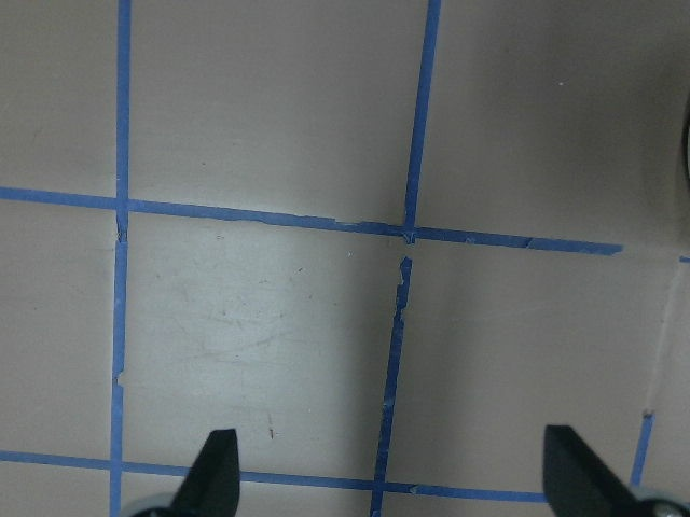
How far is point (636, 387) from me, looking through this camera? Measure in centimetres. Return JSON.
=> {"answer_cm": 45.4}
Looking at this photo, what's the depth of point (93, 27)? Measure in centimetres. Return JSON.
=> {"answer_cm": 39.1}
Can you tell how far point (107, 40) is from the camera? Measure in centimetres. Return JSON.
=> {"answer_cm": 39.3}
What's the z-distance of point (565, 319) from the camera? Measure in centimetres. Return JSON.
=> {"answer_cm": 44.1}
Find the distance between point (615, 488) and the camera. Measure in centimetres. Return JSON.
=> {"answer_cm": 11.1}
